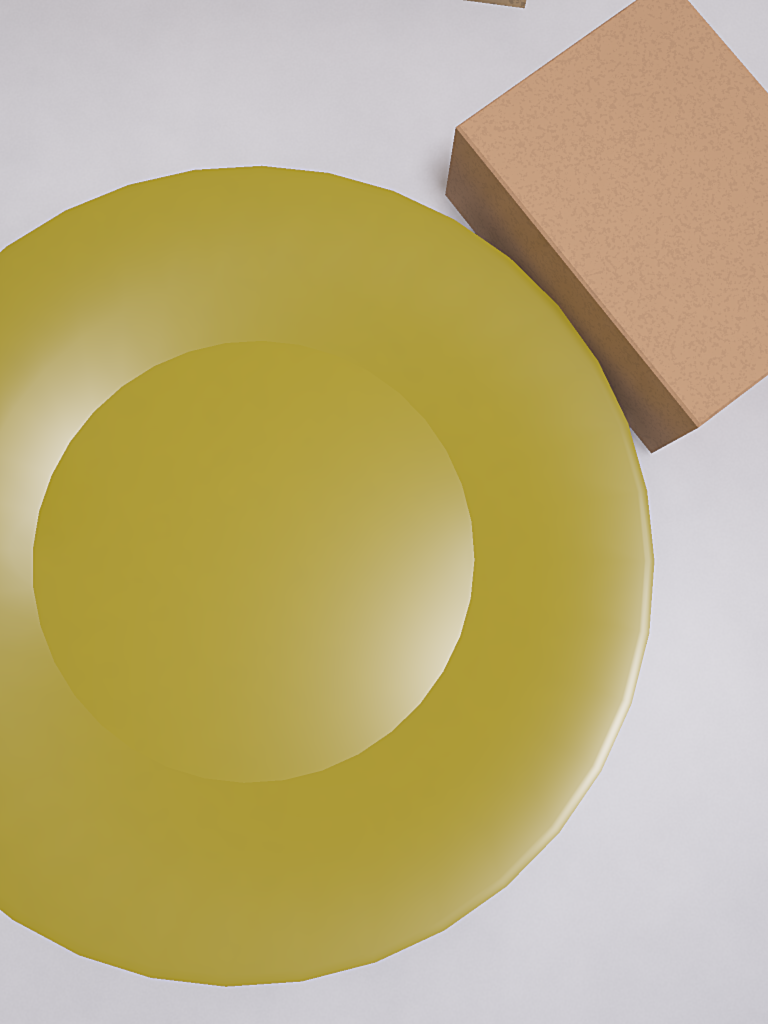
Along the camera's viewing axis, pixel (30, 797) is 22 centimetres out.
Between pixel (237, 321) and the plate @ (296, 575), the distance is 8 centimetres.
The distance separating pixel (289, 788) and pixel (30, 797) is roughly 7 centimetres.
